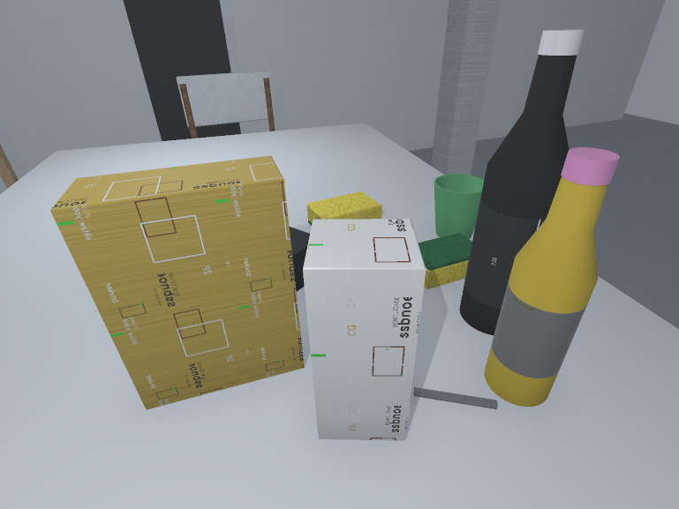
Ranking the box at 363,325 and the sponge at 445,259 by depth, the farther comes out as the sponge.
Ranking the bottle at 550,284 and pixel 486,271 by depth, the farther comes out as pixel 486,271.
Ranking pixel 207,310 and pixel 622,233 by depth, the farther comes out as pixel 622,233.
Ranking pixel 388,200 and pixel 304,327 by depth, the farther comes out as pixel 388,200.
